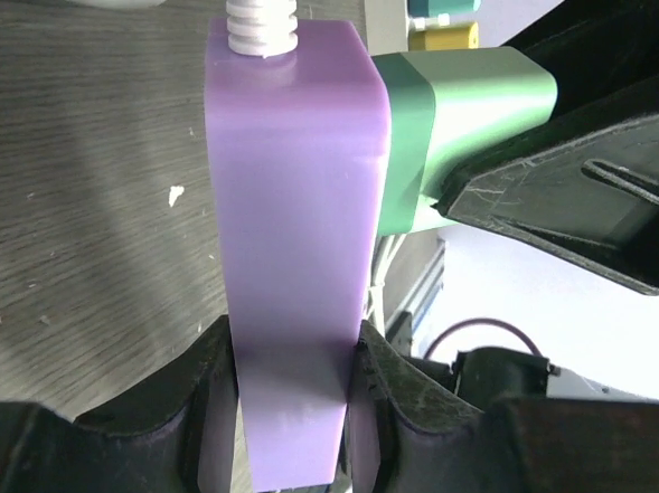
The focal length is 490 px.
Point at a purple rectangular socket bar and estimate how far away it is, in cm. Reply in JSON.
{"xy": [299, 103], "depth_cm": 7.8}
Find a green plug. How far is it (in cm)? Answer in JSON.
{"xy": [470, 95], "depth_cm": 10.4}
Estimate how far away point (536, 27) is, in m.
0.138
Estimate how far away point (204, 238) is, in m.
0.217
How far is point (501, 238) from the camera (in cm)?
68.3
